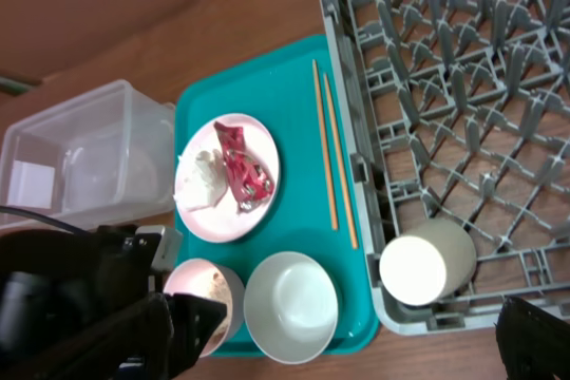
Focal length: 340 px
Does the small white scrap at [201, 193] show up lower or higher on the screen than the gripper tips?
Higher.
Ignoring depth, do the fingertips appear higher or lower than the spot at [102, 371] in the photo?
Higher.
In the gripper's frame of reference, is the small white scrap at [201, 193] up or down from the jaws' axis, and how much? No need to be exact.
Down 14 centimeters.
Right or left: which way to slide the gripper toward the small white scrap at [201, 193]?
Left.
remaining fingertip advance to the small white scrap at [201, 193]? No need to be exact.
Approx. 37 centimeters.
